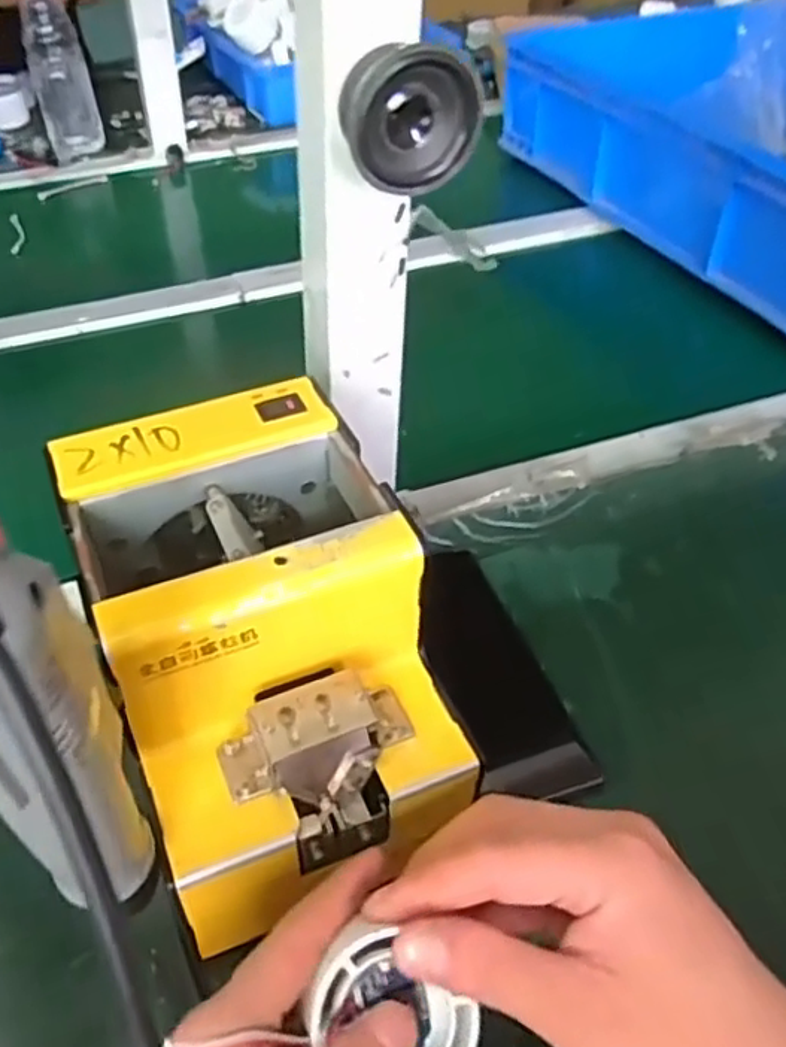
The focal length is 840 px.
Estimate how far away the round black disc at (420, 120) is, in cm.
32.9
